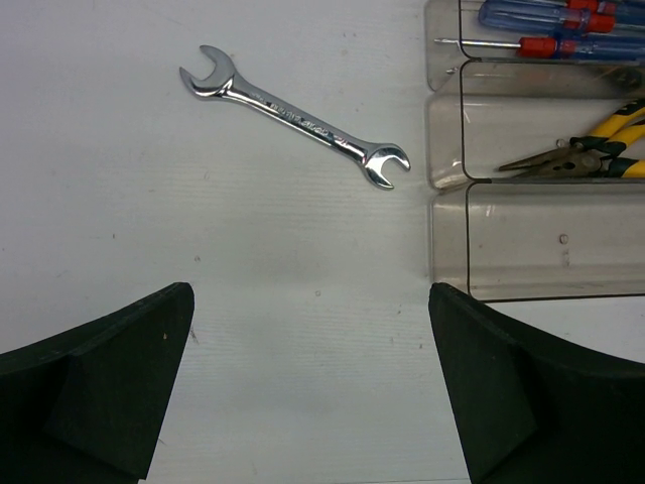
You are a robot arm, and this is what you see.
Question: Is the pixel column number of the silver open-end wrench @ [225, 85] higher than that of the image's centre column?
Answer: no

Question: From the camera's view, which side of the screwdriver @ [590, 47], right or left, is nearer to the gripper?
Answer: left

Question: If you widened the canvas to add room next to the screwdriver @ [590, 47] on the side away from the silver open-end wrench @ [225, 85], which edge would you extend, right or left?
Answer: right

